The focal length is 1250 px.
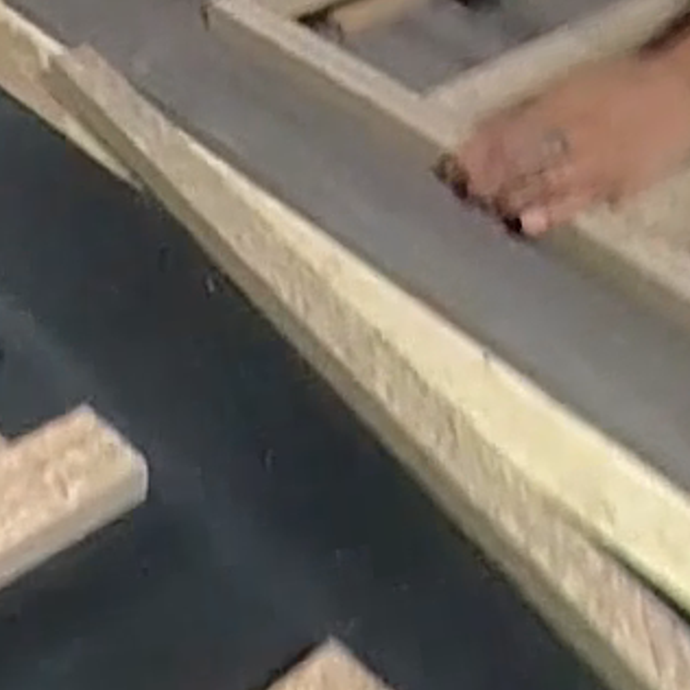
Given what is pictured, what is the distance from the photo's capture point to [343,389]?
2.086ft

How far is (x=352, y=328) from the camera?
0.649m

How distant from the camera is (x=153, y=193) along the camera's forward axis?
718 millimetres

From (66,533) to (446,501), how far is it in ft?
0.569

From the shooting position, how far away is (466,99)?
33.59 inches

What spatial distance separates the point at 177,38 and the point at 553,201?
296 millimetres

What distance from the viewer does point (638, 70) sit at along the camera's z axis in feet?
2.678

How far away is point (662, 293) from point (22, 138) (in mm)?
387

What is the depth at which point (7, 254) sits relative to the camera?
0.698 metres

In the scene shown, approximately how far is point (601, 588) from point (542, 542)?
29 millimetres

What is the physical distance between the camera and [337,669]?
0.506 meters

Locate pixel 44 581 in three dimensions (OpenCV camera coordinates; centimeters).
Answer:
(-13.3, 10.4, 55.0)

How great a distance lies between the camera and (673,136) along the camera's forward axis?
2.641 ft

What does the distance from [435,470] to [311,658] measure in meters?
0.122

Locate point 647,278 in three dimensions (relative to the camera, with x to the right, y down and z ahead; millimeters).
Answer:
(166, -39, 734)

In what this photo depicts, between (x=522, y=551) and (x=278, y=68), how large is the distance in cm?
41.8

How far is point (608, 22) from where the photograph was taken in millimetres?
935

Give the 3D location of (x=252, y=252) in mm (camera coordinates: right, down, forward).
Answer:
(-52, -52, 701)
